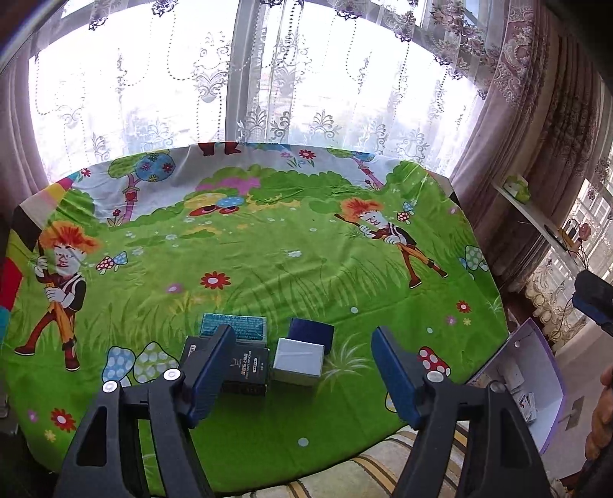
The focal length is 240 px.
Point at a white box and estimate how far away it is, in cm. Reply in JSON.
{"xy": [299, 362], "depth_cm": 20.6}
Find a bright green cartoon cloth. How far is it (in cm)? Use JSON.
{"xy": [120, 256], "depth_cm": 30.0}
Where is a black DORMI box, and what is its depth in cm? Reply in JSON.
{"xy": [248, 372], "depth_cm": 19.2}
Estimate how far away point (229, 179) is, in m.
0.494
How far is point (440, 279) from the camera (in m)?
0.379
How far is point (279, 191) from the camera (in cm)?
48.8
